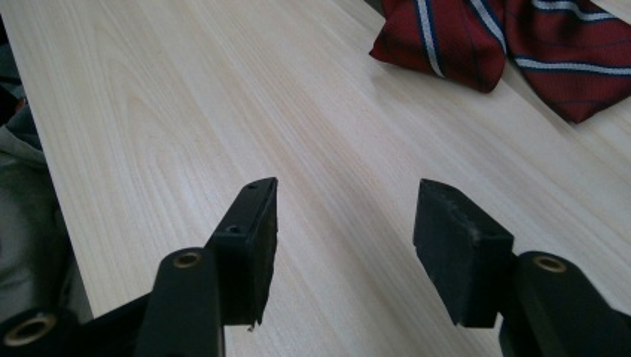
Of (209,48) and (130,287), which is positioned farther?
(209,48)

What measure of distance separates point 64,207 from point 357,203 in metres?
0.182

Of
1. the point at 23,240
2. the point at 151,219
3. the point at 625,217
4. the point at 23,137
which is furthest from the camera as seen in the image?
the point at 23,137

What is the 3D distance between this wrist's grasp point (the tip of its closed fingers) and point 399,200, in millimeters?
57

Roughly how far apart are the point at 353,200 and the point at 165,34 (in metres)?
0.182

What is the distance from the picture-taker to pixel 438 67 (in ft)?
0.529

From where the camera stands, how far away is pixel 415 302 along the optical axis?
143 mm

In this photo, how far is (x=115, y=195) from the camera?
0.640 ft

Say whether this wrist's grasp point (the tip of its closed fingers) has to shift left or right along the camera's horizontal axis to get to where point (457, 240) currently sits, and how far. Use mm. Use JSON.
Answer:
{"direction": "right", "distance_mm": 25}

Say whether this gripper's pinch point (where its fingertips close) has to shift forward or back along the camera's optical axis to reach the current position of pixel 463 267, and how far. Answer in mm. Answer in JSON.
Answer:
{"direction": "back", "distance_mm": 38}

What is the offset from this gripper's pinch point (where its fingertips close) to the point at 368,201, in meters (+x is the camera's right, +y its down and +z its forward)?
(0.018, 0.005, 0.050)

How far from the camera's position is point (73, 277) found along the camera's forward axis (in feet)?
0.853

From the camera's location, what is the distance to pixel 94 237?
0.620ft

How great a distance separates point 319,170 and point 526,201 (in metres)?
0.099

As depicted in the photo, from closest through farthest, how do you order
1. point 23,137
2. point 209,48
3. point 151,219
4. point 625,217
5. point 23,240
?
point 625,217, point 151,219, point 209,48, point 23,240, point 23,137

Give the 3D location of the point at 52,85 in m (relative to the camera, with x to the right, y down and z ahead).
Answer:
(-0.195, -0.069, 0.239)

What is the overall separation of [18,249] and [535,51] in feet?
1.152

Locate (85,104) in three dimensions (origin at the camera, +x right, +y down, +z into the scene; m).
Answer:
(-0.161, -0.052, 0.225)

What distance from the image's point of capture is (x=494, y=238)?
0.068 m

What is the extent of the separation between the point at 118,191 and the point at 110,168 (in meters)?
0.018

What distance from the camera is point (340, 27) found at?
7.87 inches

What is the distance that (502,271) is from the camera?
0.229 feet

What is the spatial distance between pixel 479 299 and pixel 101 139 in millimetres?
232

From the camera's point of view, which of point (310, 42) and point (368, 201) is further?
point (310, 42)

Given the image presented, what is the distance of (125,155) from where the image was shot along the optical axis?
0.203m

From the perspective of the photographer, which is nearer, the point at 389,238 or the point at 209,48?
the point at 389,238

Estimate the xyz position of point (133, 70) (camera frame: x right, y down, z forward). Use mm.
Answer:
(-128, -76, 225)
